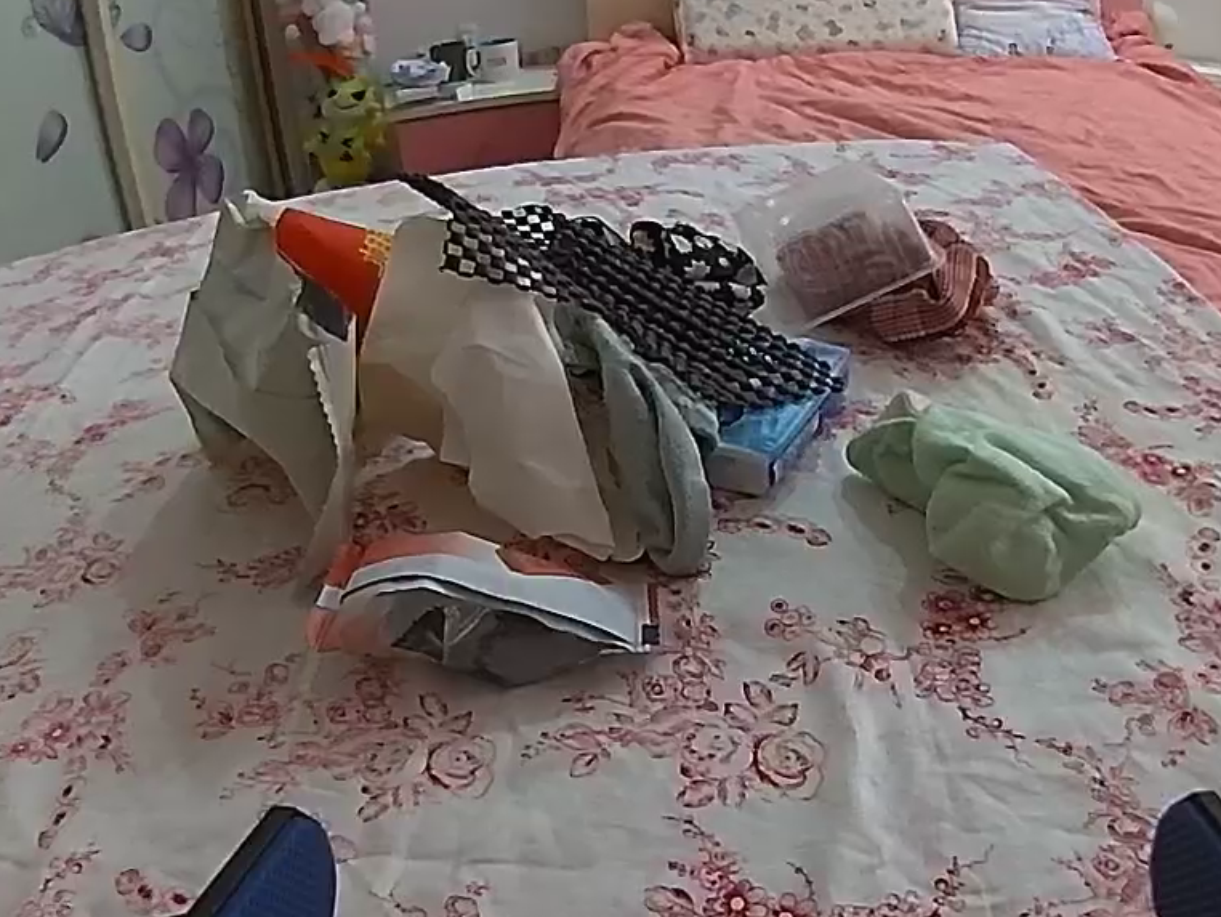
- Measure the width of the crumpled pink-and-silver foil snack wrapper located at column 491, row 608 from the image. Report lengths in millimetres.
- Somewhere near 33 mm.
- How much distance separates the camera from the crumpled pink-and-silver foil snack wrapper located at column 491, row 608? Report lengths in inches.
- It's roughly 9.3 in from the lens.
